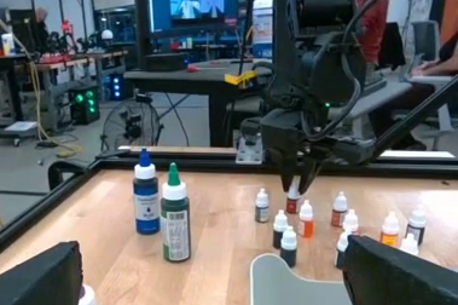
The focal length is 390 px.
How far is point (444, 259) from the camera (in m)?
0.436
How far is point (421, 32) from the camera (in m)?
3.310
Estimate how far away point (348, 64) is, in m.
0.418
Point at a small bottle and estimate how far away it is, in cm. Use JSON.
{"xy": [144, 180], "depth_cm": 49.8}
